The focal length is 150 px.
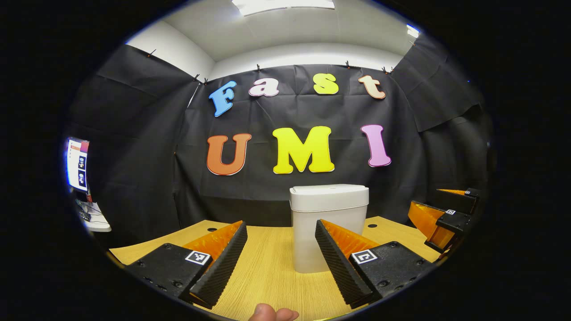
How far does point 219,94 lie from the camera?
2.942 ft

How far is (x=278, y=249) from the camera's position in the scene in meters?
0.436

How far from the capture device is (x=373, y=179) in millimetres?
704

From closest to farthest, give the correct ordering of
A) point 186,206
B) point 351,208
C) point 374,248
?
point 374,248 → point 351,208 → point 186,206

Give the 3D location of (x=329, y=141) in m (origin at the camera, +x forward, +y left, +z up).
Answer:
(0.756, -0.259, 0.140)

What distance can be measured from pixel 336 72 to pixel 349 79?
121 mm

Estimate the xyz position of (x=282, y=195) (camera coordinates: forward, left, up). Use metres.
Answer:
(0.719, 0.007, -0.184)

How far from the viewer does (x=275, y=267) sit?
12.42 inches

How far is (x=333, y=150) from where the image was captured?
2.446 feet

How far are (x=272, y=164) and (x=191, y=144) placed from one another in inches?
22.33

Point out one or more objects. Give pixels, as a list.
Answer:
- lit monitor [77, 163]
- wooden desk [268, 276]

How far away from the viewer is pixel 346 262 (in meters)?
0.065

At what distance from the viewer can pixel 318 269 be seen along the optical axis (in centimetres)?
26.0

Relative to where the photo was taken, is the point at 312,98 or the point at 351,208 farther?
the point at 312,98

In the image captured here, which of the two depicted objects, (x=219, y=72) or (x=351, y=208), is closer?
(x=351, y=208)

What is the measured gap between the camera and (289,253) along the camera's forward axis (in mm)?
404

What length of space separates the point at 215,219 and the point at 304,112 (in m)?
0.901

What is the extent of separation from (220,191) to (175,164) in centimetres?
38.5
